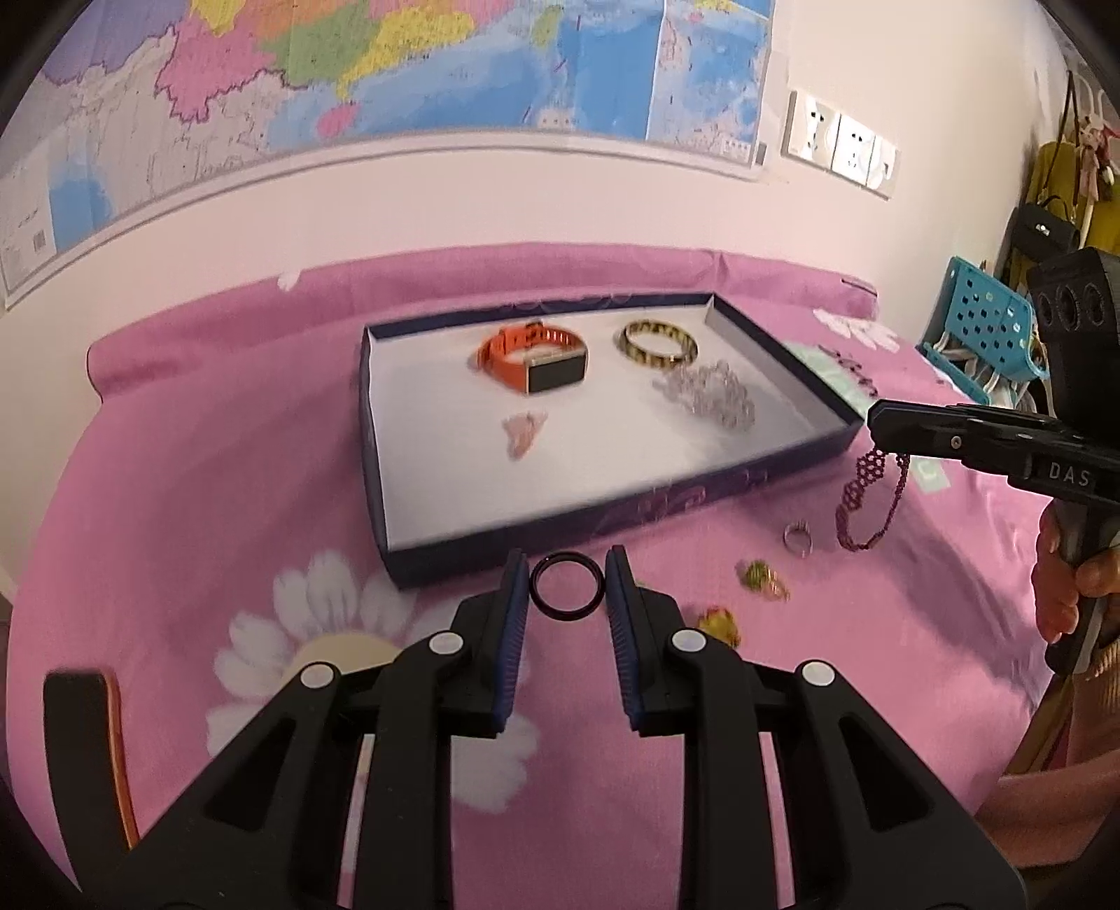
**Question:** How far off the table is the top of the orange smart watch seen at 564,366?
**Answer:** 2.2 cm.

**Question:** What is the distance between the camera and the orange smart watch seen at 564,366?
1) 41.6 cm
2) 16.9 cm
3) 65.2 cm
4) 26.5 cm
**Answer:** 4)

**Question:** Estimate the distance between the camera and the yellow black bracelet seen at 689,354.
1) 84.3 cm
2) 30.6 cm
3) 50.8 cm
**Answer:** 2)

